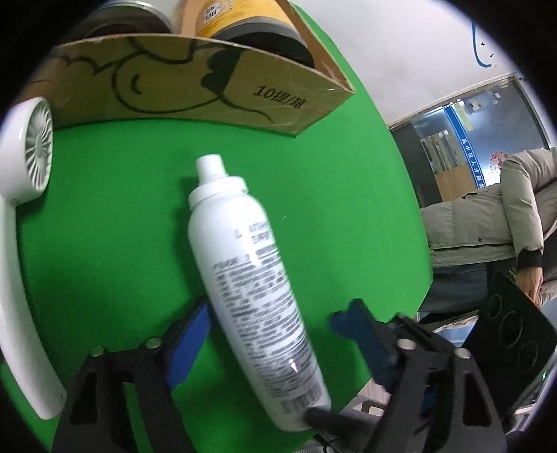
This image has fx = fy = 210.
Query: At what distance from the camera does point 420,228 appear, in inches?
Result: 16.5 inches.
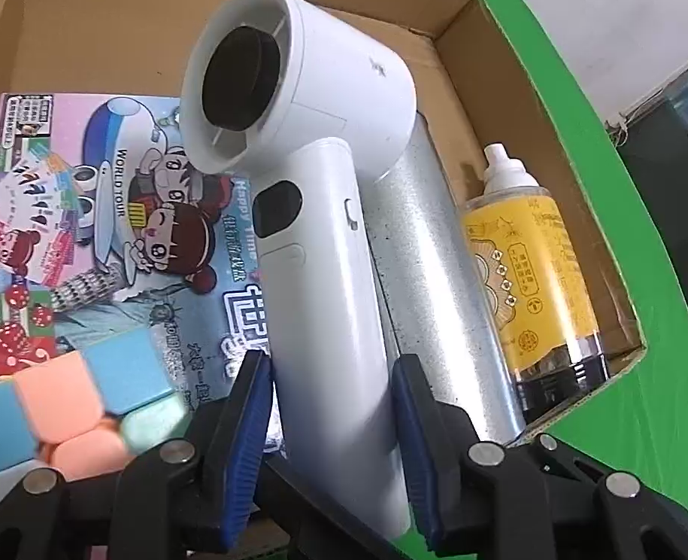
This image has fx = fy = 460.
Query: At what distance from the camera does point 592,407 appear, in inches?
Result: 13.0 inches.
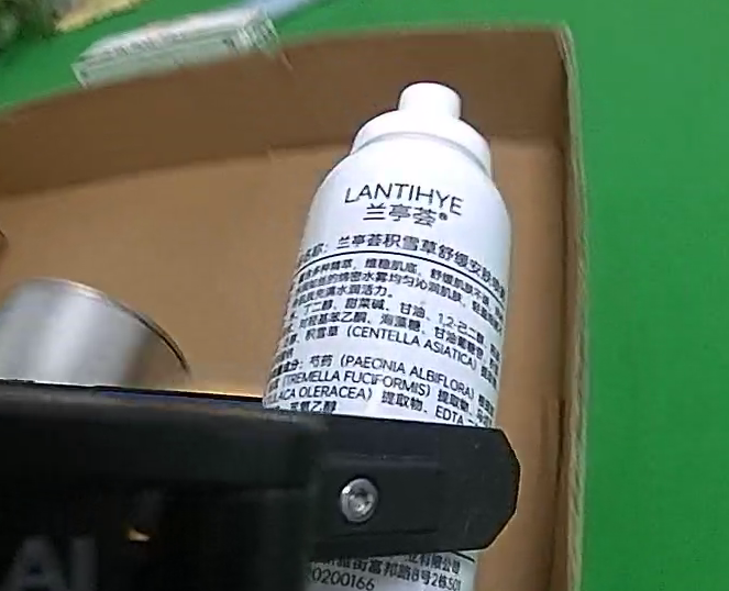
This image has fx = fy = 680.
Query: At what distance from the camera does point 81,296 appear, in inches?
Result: 9.8 inches.
